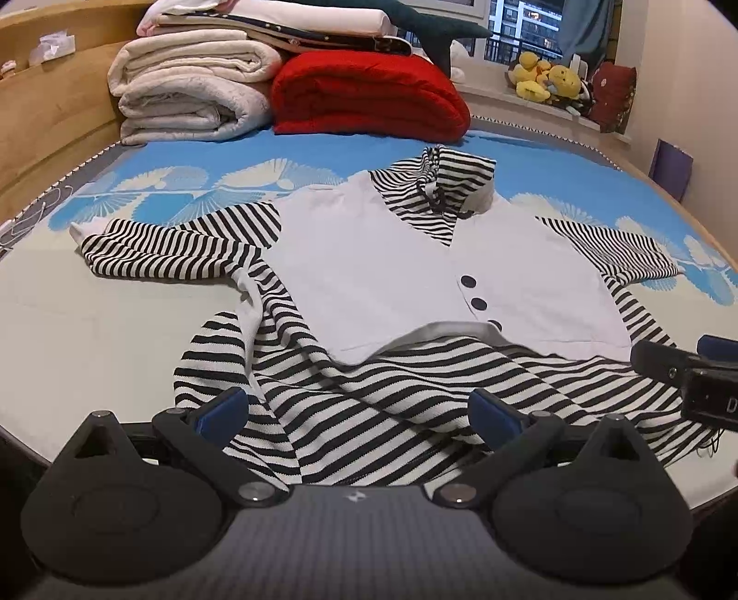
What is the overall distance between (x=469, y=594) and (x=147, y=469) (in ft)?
0.216

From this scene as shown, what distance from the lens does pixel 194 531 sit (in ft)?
0.146

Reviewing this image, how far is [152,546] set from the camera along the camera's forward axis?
0.039 meters

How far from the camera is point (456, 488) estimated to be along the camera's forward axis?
0.061 meters

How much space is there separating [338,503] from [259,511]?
0.015m

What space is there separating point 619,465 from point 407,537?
0.171 ft

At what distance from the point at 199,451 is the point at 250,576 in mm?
40

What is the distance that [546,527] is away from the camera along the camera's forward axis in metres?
0.045

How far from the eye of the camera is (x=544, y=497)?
2.07 inches

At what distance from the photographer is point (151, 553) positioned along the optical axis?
0.122ft

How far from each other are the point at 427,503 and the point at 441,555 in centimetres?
1.4

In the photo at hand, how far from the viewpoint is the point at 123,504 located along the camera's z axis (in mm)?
46

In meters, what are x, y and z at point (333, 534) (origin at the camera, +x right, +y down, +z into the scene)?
(-0.004, 0.038, 0.049)

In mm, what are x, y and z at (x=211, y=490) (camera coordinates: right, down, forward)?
(-29, 36, 56)

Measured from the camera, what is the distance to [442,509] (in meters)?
0.055

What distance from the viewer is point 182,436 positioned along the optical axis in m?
0.077

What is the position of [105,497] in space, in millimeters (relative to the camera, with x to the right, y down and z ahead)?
(-50, 37, 46)

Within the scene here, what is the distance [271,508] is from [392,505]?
0.073 ft
